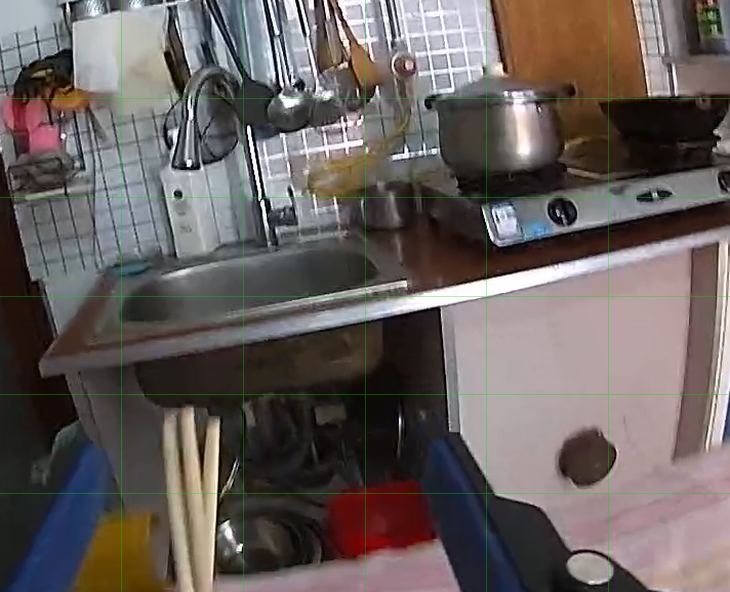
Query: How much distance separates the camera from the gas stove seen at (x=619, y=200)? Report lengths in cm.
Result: 106.1 cm
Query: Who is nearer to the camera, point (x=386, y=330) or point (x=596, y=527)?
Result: point (x=596, y=527)
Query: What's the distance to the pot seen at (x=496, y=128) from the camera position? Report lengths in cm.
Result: 107.9 cm
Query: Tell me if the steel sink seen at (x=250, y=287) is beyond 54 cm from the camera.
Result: yes
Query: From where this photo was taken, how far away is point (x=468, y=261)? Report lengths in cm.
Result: 103.9 cm
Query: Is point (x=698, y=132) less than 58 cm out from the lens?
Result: no
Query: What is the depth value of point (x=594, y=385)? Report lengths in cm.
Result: 113.4 cm
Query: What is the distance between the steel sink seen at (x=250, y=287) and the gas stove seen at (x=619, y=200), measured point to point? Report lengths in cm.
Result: 68.0 cm
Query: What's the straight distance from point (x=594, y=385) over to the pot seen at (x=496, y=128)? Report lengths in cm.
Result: 50.3 cm
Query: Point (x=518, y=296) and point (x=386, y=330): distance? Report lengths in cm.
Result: 24.8 cm
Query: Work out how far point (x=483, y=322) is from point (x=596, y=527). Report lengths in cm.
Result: 62.1 cm
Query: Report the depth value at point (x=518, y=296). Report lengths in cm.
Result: 100.7 cm
